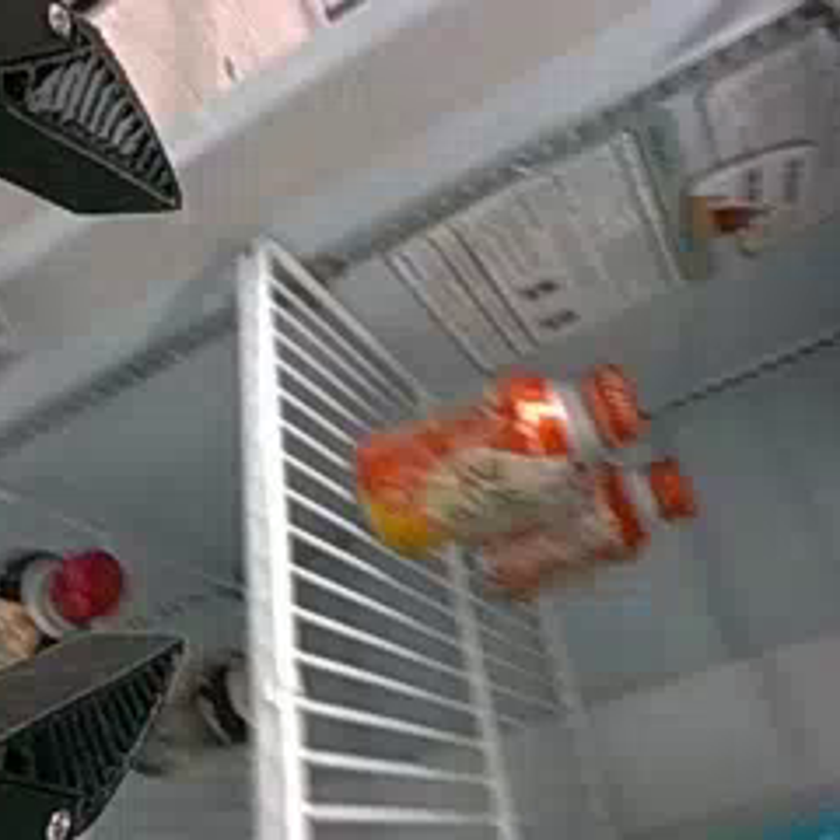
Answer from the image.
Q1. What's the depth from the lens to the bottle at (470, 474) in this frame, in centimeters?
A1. 33.3cm

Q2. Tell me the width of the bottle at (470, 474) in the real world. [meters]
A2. 0.060m

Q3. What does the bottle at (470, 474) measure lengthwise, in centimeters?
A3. 12.9cm

